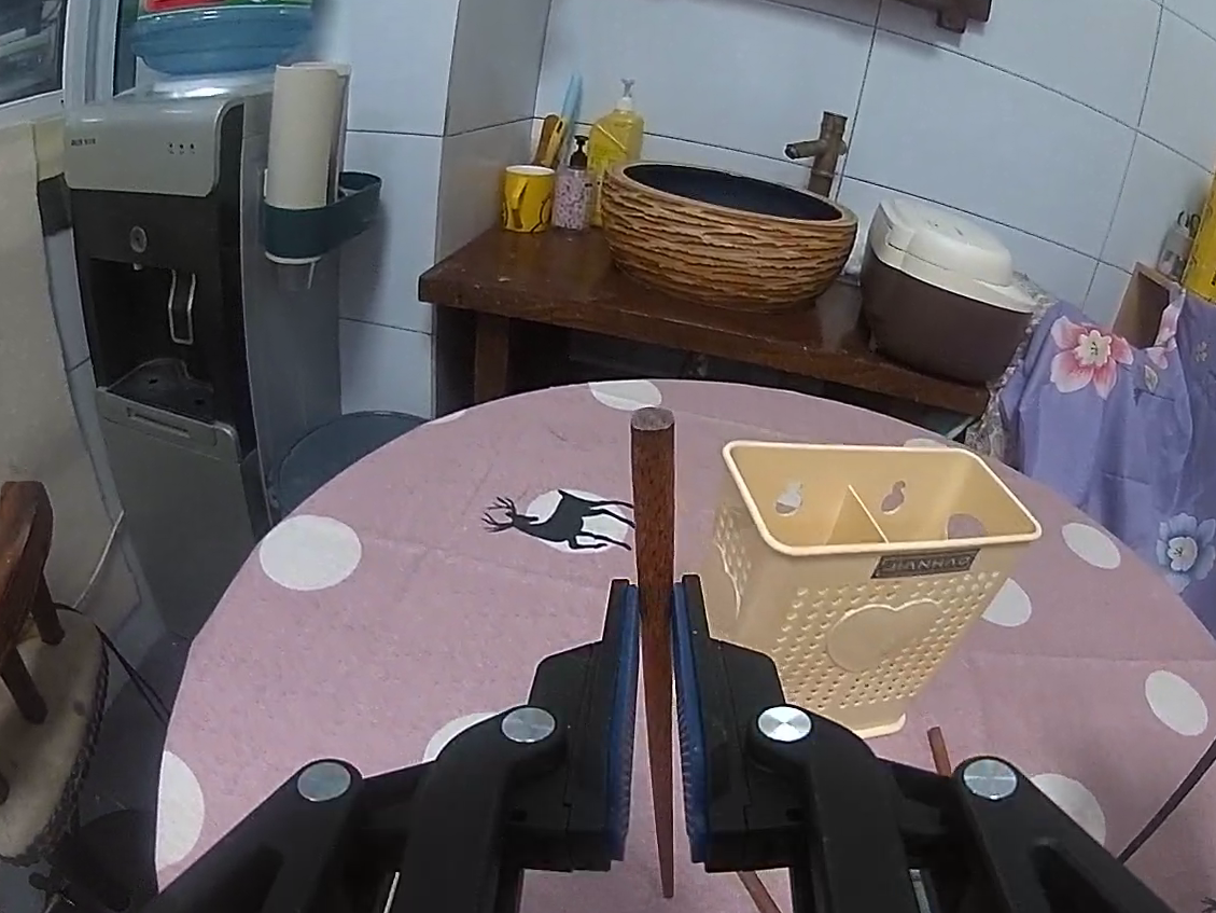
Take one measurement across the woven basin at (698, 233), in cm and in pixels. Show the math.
True size: about 33.5 cm
Edges: (604, 213), (844, 264)
Size in the image = sqrt((844 - 604)^2 + (264 - 213)^2) = 245 px
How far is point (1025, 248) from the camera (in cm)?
113.5
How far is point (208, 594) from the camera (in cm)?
88.3
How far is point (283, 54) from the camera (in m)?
0.65
